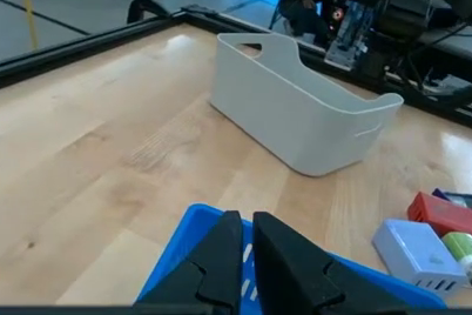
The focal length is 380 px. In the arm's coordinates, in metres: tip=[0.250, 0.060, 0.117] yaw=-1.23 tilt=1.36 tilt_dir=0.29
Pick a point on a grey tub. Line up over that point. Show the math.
Grey tub: at (302, 104)
Going straight down, the gripper lands: below the image
Error right in the image ≈ 0.095 m
Error up in the image ≈ 0.263 m
Image right, in the arm's axes = (cos(yaw), sin(yaw)) = (cos(-1.23), sin(-1.23)) = (0.334, -0.942)
Image up, in the arm's axes = (-sin(yaw), cos(yaw)) = (0.942, 0.334)
Move = error right · image right + error up · image up = 0.095 · (0.334, -0.942) + 0.263 · (0.942, 0.334) = (0.279, -0.002) m
Target = tip + move = (0.250, 0.060) + (0.279, -0.002) = (0.529, 0.058) m
Length of the move = √(0.279² + (-0.002)²) = 0.279 m
Lined up already (within 0.02 m)? 0.279 ≥ 0.02, so no
